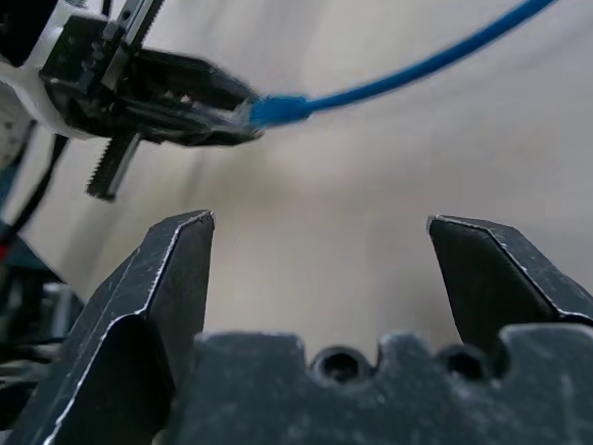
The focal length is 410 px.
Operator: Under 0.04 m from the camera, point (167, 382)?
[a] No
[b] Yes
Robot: [a] No
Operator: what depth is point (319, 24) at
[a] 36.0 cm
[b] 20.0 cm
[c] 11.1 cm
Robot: [b] 20.0 cm
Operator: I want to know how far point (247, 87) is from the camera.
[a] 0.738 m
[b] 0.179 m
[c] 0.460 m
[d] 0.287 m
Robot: [b] 0.179 m
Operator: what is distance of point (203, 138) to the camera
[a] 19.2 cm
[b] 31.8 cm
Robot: [a] 19.2 cm
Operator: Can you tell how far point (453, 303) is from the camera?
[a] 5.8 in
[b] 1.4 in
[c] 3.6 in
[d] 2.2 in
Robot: [c] 3.6 in
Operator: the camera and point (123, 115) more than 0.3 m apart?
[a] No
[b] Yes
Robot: [a] No
